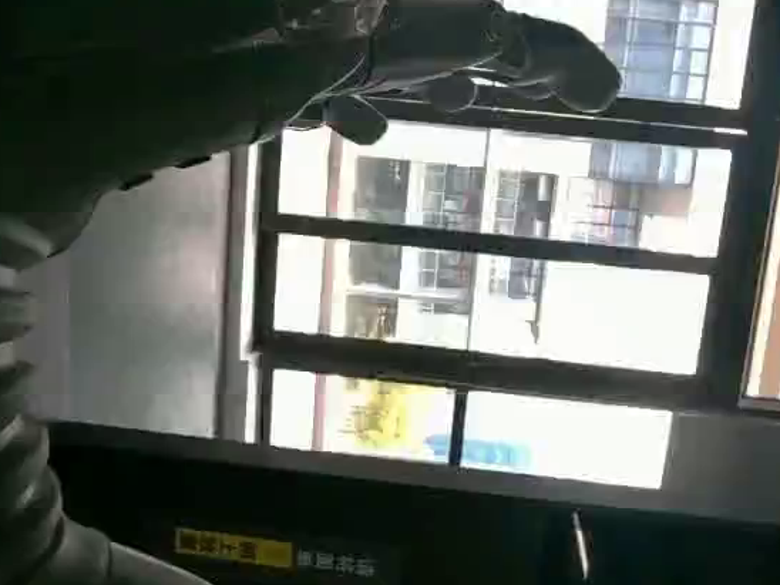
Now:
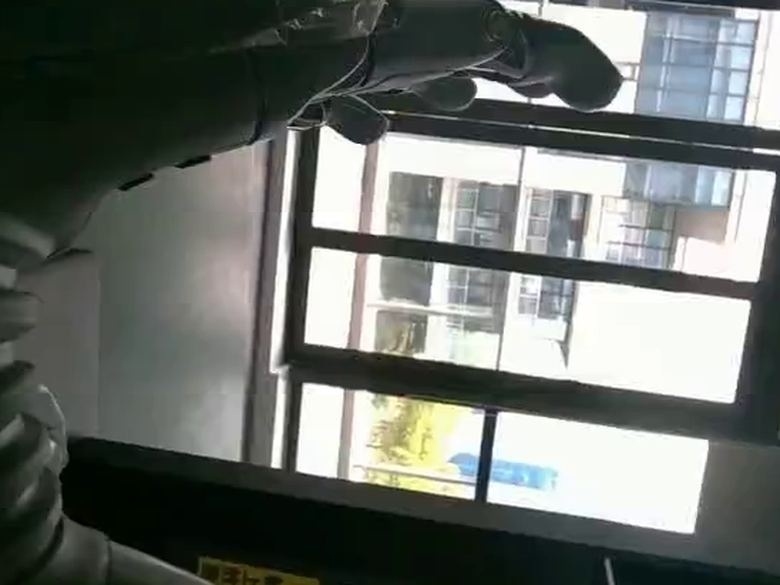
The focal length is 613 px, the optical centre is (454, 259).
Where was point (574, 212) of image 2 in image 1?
[541, 193]
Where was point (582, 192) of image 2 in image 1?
[549, 173]
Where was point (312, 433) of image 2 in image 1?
[284, 418]
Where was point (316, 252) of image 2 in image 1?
[283, 239]
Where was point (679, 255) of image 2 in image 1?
[644, 233]
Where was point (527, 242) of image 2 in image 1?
[495, 224]
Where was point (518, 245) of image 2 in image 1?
[487, 227]
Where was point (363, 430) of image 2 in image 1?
[336, 414]
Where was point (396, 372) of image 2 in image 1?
[367, 355]
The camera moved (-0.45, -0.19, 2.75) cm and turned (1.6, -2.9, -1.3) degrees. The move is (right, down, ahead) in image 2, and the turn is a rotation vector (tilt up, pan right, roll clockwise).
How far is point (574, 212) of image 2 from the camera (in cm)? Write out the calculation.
Match in image 1: (541, 193)
Lens distortion: small
Corrected for the turn = (541, 193) rotated by (-1.6, 2.9, 1.3) degrees = (574, 212)
Disparity in x = 574 - 574 = 0 px, too small to triangulate
Depth by eye ≈ 267.5 cm
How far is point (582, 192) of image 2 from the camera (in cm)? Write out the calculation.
Match in image 1: (549, 173)
Lens distortion: small
Corrected for the turn = (549, 173) rotated by (-1.6, 2.9, 1.3) degrees = (582, 192)
Disparity in x = 582 - 582 = 0 px, too small to triangulate
Depth by eye ≈ 266.3 cm
